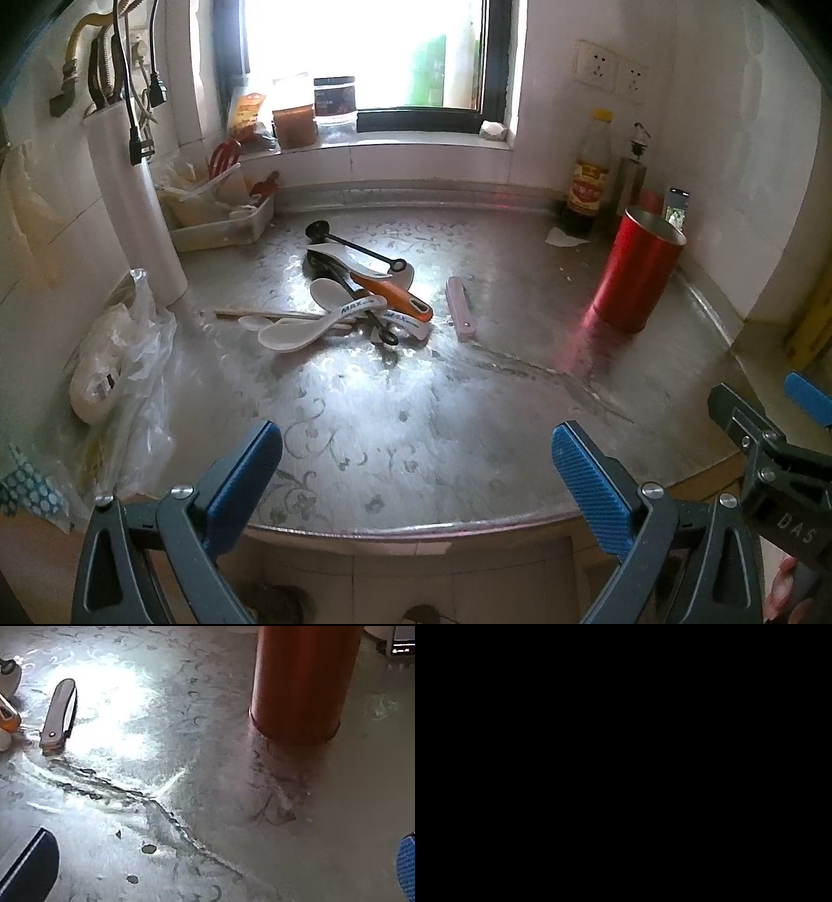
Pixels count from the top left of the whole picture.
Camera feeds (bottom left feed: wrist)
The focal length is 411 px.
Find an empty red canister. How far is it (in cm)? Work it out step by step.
Pixel: (307, 662)
Opposite edges: (257, 651), (355, 661)
Size in the image = √((355 − 257)² + (661 − 651)²) = 99 px
Physical size ≈ 8.2 cm
Depth = focal length × physical size ÷ size in the image = 411 × 8.2 ÷ 99 = 34.0 cm
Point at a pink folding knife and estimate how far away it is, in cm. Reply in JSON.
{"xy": [58, 715], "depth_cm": 36.5}
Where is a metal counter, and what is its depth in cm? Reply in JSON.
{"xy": [152, 807], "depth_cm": 30.3}
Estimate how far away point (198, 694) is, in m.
0.414
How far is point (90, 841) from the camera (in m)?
0.276
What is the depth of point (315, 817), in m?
0.303
